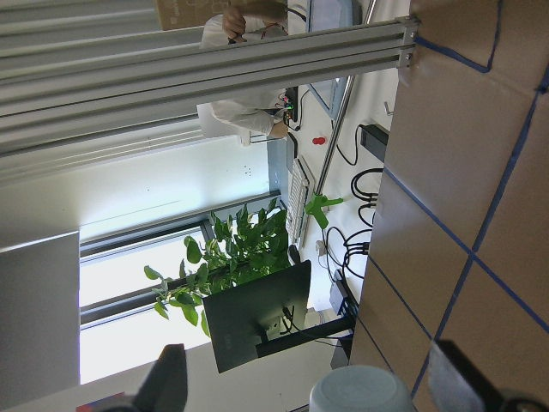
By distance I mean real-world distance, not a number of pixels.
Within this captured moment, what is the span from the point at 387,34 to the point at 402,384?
472mm

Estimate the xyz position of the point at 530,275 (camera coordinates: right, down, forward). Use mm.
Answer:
(314, 85, 491)

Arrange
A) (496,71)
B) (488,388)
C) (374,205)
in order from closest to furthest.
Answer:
(488,388) → (496,71) → (374,205)

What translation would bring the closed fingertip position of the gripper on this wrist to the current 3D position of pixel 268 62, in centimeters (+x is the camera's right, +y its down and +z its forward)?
(-2.1, -24.2, 35.3)

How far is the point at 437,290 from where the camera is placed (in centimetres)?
68.6

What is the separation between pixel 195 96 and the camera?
1.654ft

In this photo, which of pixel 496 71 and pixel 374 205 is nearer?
pixel 496 71

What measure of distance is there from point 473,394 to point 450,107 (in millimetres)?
507

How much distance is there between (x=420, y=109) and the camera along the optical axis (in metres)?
0.61

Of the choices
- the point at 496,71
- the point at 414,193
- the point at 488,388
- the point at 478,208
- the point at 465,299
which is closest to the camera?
the point at 488,388

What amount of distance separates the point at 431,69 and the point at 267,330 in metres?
0.93

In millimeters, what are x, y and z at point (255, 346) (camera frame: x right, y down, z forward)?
(-67, 446, 1270)

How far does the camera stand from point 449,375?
12.9 centimetres

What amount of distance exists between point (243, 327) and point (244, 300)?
12.3cm

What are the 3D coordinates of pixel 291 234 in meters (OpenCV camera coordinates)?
(0.061, 0.118, 1.636)

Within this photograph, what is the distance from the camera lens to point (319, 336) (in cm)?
123.3

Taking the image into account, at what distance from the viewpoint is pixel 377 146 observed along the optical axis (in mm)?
841

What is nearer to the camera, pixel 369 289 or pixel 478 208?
pixel 478 208

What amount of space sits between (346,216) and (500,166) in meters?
0.66

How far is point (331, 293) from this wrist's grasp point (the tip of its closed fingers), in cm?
126.2

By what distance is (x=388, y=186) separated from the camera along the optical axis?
2.478 feet

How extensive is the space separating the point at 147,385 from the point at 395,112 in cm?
63.8

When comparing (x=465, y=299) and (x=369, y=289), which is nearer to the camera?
(x=465, y=299)

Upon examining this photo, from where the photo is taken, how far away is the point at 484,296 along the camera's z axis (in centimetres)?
57.9

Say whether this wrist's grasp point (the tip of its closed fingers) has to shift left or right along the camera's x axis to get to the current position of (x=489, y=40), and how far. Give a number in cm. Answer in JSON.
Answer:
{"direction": "right", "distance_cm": 23.5}

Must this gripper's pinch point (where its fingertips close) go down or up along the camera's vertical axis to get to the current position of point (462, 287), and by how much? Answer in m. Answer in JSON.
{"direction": "down", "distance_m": 0.070}

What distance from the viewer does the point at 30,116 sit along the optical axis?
0.45 m
